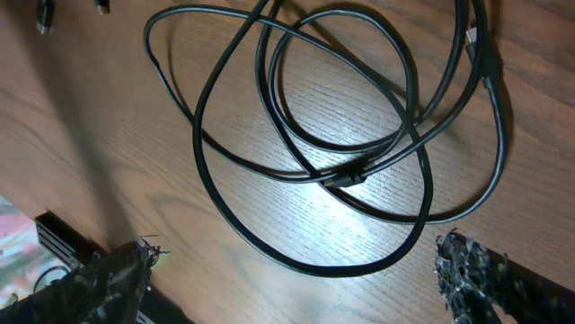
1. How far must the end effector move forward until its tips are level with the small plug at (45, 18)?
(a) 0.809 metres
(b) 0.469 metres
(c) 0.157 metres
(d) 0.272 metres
d
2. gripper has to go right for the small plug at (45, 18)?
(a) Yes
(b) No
b
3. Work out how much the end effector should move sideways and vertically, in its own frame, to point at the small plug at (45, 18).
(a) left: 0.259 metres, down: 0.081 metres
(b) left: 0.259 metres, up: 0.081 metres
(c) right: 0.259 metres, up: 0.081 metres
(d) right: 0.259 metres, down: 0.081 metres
b
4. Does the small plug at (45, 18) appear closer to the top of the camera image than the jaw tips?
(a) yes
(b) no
a
